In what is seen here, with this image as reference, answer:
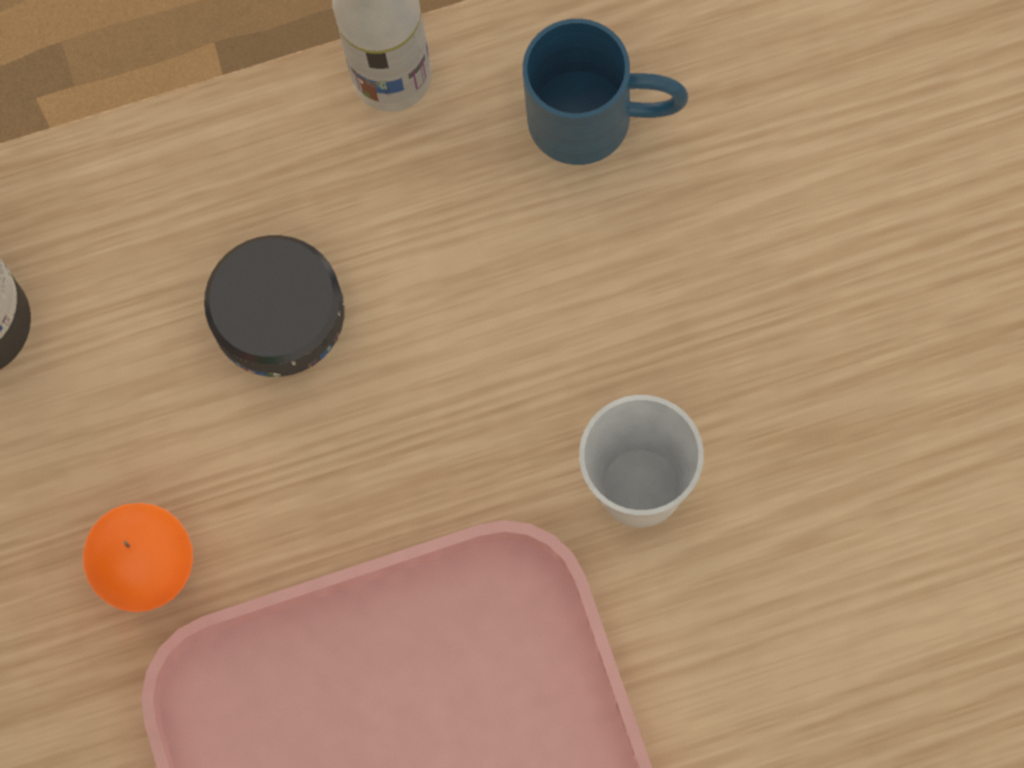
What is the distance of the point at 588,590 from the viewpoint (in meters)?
1.513

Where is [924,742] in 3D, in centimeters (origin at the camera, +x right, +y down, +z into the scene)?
(24.6, 21.4, 150.4)

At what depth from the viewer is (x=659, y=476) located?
1553 mm

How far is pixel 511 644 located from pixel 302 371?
21.8 centimetres

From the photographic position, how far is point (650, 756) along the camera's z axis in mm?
1509

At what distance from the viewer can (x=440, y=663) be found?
5.011 ft

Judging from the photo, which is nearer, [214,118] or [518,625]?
[518,625]

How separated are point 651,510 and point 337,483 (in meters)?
0.212

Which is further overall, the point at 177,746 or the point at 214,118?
the point at 214,118

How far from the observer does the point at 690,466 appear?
1505 mm

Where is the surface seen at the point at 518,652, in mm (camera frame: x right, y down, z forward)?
(4, 162, 1527)

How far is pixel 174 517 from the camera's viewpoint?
152.6 cm

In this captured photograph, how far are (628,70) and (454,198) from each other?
0.481 feet

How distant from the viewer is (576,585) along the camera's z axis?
1.516 m

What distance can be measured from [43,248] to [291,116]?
0.180 meters

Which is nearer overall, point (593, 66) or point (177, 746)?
point (177, 746)

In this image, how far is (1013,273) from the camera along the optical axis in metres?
1.584
